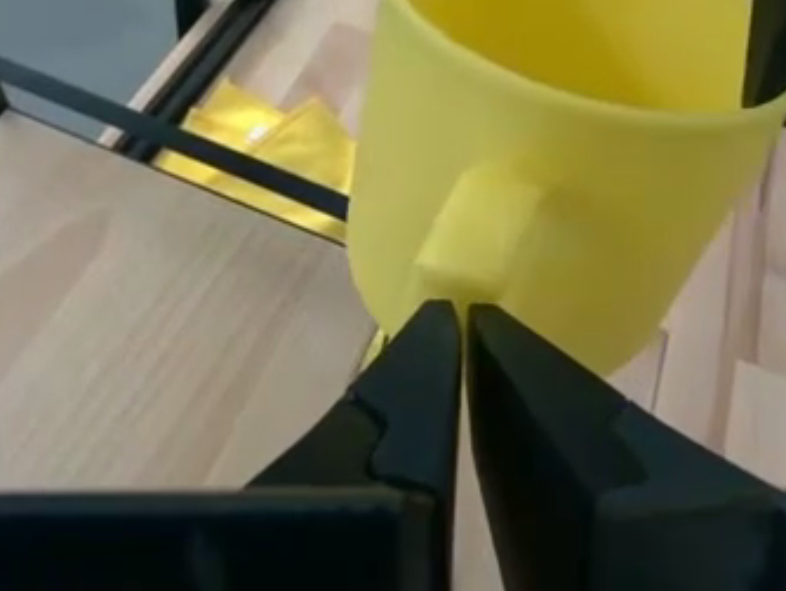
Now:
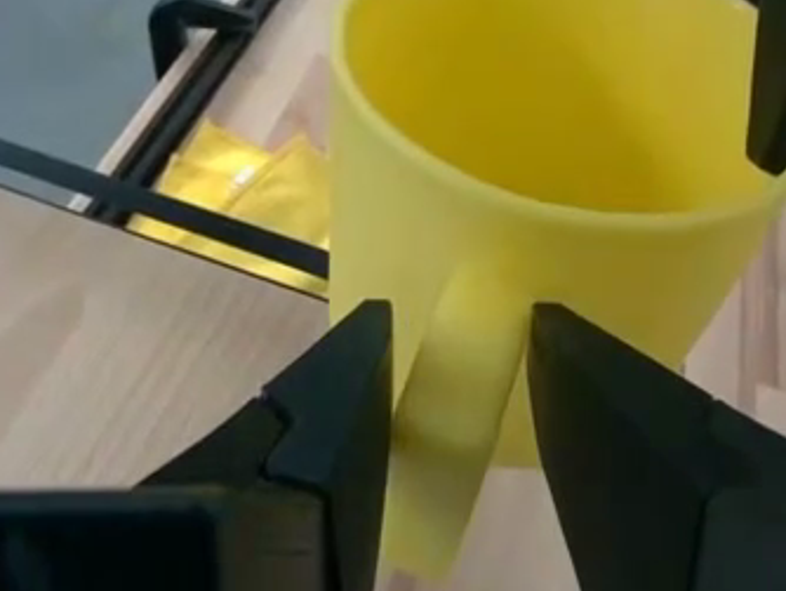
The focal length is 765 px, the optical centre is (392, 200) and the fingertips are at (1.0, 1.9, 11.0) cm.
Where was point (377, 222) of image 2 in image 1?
[411, 123]
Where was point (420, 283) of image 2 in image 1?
[438, 184]
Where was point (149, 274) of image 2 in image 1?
[173, 207]
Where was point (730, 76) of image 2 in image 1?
[730, 41]
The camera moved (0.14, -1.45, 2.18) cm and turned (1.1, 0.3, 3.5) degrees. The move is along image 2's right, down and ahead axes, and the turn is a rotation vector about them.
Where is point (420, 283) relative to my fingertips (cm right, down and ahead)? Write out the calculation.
In image 1: (438, 184)
Lens distortion: small
Without the rotation = (438, 184) rotated by (-1.1, -0.3, -3.5) degrees = (433, 196)
Shift in y = 196 - 283 = -87 px
Pixels from centre = 196 - 200 = -4 px
Depth = (focal length * move down - pixels from centre * move ahead) / shift = (765 * (-1.45) - (-4) * 2.18) / (-87) = (-1109.25 - (-8.72)) / (-87) = -1100.53 / (-87) = 12.6 cm
Right of the camera = (x - centre x) * depth / focal length = (420 - 392) * 12.6 / 765 = 0.5 cm
Down from the camera = (y - centre y) * depth / focal length = (283 - 200) * 12.6 / 765 = 1.4 cm
From the fingertips = (right, down, depth) - fingertips = (0.5, 1.4, 12.6) - (1.0, 1.9, 11.0) = (-0.5, -0.5, 1.6) cm
Is that point where the fingertips would close? no
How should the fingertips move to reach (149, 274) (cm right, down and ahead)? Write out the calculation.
In image 1: (173, 207)
Lens distortion: small
Without the rotation = (173, 207) rotated by (-1.1, -0.3, -3.5) degrees = (170, 235)
Shift in y = 235 - 274 = -39 px
Pixels from centre = 235 - 200 = 35 px
Depth = (focal length * move down - pixels from centre * move ahead) / shift = (765 * (-1.45) - 35 * 2.18) / (-39) = (-1109.25 - 76.3) / (-39) = -1185.55 / (-39) = 30.4 cm
Right of the camera = (x - centre x) * depth / focal length = (149 - 392) * 30.4 / 765 = -9.7 cm
Down from the camera = (y - centre y) * depth / focal length = (274 - 200) * 30.4 / 765 = 2.9 cm
From the fingertips = (right, down, depth) - fingertips = (-9.7, 2.9, 30.4) - (1.0, 1.9, 11.0) = (-10.7, 1.0, 19.4) cm
Is that point where the fingertips would close? no
